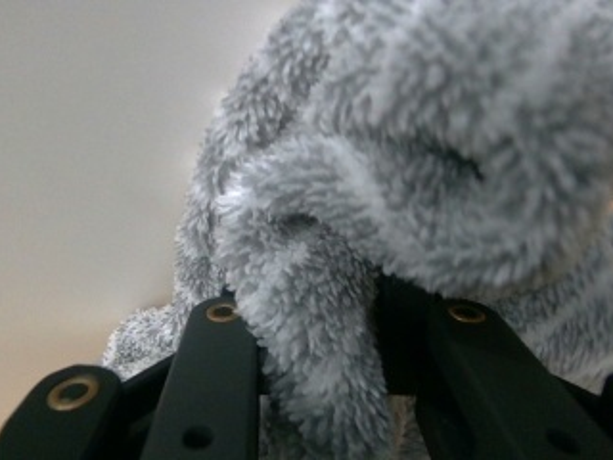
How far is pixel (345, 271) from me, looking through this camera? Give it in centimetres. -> Close to 7.3cm.
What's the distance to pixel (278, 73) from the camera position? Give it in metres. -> That's 0.073m.
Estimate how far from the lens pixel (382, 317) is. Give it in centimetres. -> 7.8cm, roughly.
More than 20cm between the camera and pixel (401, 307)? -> nope
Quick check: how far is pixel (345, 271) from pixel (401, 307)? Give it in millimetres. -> 13mm or so.
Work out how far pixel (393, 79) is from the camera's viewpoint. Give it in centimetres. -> The camera is 6.3cm from pixel (393, 79).
